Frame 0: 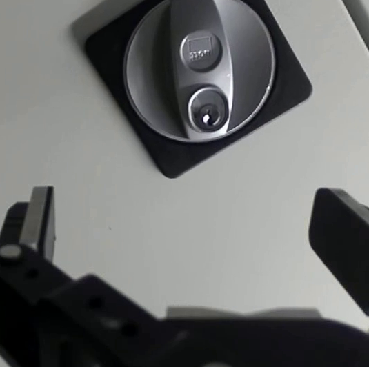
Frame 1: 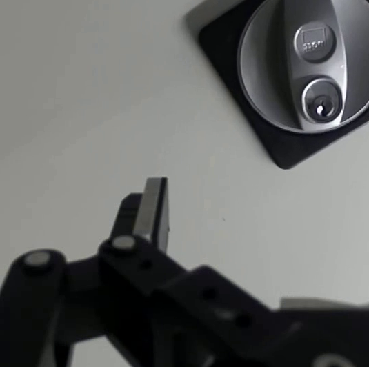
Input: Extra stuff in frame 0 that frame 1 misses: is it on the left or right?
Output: Right.
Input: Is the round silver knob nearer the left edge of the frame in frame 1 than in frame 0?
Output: No.
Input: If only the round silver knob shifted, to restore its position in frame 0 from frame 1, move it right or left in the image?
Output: Left.
